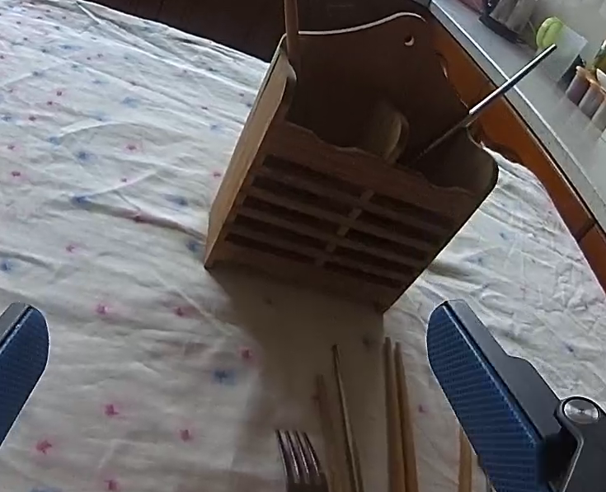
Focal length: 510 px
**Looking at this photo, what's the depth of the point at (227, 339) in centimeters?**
29.4 cm

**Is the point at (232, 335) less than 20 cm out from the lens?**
no

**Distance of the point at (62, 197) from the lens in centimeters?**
30.4 cm

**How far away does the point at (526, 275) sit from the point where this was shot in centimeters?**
51.1 cm

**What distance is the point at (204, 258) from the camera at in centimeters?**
33.0 cm

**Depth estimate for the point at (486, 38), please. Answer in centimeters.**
123.5 cm

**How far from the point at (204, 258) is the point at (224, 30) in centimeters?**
119.5 cm

